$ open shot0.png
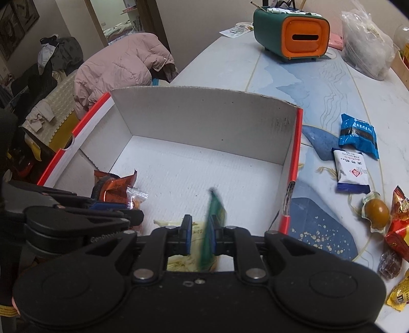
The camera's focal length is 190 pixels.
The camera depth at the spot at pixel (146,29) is 197.5 centimetres.
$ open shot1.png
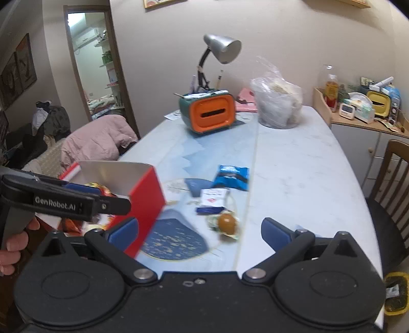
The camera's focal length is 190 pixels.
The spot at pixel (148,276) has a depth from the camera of 5.5 centimetres.
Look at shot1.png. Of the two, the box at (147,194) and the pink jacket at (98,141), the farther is the pink jacket.
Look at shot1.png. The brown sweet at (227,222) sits 34.3 centimetres from the camera.
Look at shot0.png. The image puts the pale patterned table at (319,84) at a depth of 35.0 centimetres.
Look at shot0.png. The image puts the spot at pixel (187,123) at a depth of 26.4 centimetres.
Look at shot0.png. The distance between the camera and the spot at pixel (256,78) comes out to 38.6 centimetres.
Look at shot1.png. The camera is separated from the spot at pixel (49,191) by 10.4 centimetres.
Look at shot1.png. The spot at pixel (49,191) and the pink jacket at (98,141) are 106.8 centimetres apart.
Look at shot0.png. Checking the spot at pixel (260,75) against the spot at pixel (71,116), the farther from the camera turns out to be the spot at pixel (71,116).
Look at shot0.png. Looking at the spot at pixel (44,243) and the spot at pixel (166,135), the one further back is the spot at pixel (166,135).
